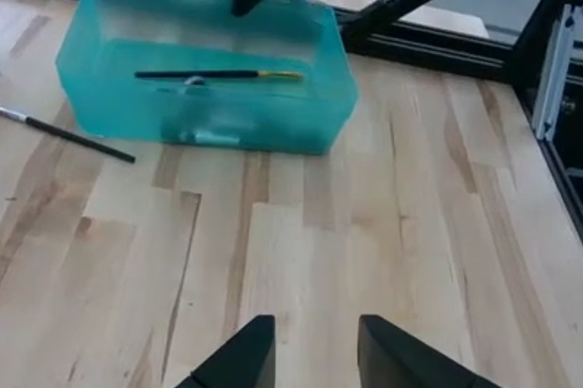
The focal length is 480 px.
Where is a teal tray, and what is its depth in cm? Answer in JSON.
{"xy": [147, 27], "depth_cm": 54.4}
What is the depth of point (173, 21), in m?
0.549
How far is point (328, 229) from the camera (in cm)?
40.6
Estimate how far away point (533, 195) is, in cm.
48.3
